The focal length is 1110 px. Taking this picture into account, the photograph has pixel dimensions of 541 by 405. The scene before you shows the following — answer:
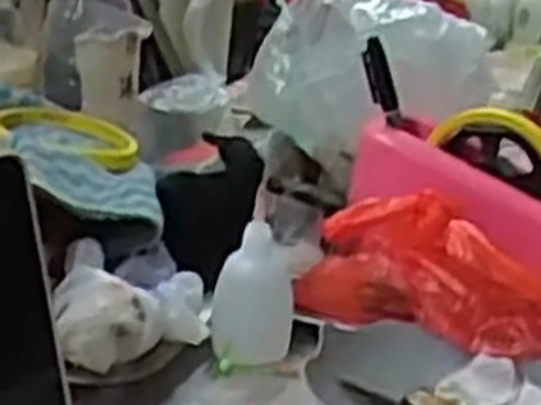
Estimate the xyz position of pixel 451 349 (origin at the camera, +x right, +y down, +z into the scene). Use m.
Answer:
(0.098, 0.080, 0.605)

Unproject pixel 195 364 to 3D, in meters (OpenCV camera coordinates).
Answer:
(-0.041, 0.089, 0.607)

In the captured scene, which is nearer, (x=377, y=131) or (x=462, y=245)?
(x=462, y=245)

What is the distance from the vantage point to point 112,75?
77.3 cm

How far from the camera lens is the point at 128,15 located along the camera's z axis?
789 millimetres

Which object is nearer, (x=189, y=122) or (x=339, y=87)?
(x=339, y=87)

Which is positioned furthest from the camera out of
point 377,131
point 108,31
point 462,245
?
point 108,31

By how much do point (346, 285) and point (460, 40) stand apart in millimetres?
202

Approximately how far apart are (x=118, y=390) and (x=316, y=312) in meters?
0.130

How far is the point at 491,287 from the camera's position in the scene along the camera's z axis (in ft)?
1.956

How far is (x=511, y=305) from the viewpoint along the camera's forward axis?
592 millimetres

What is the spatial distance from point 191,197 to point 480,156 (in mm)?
184

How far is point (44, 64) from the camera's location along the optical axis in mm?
781

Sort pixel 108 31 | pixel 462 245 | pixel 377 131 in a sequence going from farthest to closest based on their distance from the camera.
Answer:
pixel 108 31, pixel 377 131, pixel 462 245

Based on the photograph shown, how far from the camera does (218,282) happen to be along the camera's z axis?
2.068 feet

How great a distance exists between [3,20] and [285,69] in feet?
0.654

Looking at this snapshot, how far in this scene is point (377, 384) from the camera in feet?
1.969

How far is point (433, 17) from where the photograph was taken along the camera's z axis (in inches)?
27.60

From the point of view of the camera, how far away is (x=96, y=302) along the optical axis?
21.87 inches

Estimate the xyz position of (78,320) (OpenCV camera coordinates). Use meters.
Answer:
(-0.095, 0.059, 0.549)

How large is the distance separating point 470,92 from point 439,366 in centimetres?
25.4

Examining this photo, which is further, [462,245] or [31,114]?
[31,114]

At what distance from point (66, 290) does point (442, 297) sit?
0.659 ft
